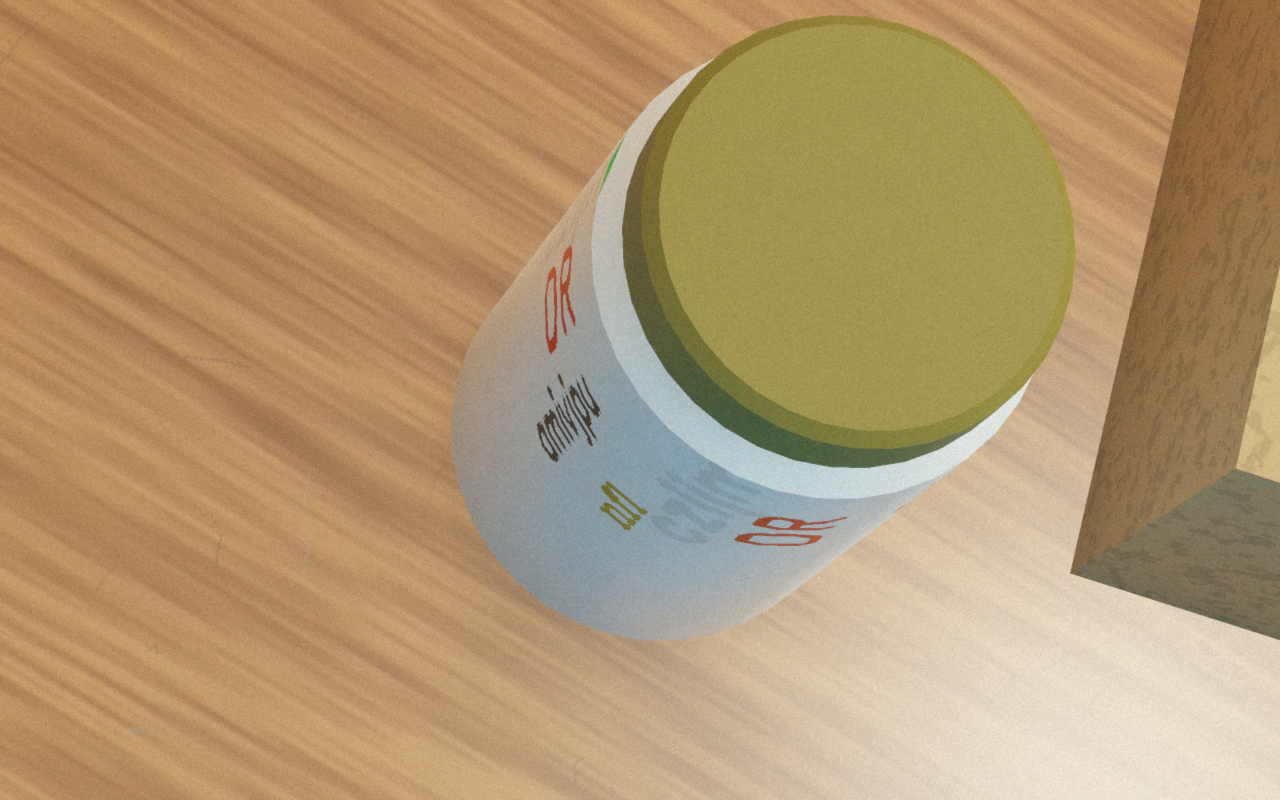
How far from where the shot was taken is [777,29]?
1.883 ft

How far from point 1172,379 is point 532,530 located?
0.355 feet

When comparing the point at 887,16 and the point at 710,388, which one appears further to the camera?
the point at 887,16

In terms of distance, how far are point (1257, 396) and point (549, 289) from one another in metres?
0.110

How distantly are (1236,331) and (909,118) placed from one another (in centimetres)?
9.8

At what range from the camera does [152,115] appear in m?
0.682

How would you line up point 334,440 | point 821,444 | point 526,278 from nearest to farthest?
point 821,444 < point 526,278 < point 334,440

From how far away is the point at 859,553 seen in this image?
0.692 m

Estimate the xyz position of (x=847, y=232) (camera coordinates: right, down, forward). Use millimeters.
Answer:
(28, -23, 568)

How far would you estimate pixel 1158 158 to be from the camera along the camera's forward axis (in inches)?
28.44

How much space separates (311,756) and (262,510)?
0.040m

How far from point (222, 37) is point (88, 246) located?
4.2 centimetres

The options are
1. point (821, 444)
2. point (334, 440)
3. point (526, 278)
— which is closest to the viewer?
point (821, 444)

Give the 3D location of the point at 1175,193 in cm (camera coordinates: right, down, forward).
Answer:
(9.0, -3.5, 70.9)

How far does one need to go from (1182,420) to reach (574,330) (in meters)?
0.120

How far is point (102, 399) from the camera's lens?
0.668 m

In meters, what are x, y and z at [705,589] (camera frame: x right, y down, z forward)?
(0.010, 0.029, 0.636)

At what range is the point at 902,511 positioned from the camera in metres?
0.695

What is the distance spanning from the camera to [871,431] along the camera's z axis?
562 mm

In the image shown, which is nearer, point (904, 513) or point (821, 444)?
point (821, 444)

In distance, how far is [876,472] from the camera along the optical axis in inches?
22.78

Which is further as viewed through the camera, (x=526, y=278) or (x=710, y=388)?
(x=526, y=278)

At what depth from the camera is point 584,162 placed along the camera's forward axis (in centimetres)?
69.7
